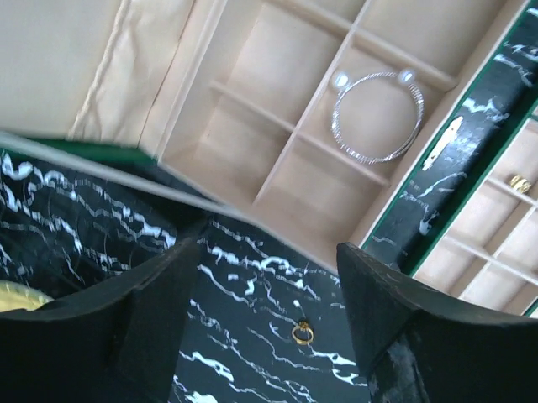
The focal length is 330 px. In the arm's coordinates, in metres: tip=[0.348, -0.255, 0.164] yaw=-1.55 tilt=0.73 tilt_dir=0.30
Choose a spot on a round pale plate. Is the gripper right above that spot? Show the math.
Round pale plate: pixel (15, 295)
Going straight down, the gripper lands at: (307, 200)
Error right in the picture ≈ -0.301 m
Error up in the picture ≈ -0.112 m
Picture right, in the arm's axes = (cos(yaw), sin(yaw)) = (cos(-1.55), sin(-1.55)) = (0.021, -1.000)
Picture up, in the arm's axes = (-sin(yaw), cos(yaw)) = (1.000, 0.021)
Move = error right * picture right + error up * picture up = -0.301 * (0.021, -1.000) + (-0.112) * (1.000, 0.021) = (-0.118, 0.299) m
Goal = tip + move = (0.348, -0.255) + (-0.118, 0.299) = (0.230, 0.044) m
Length of the move = sqrt((-0.118)^2 + 0.299^2) = 0.321 m
Lined up (within 0.02 m)? 0.321 >= 0.02, so no
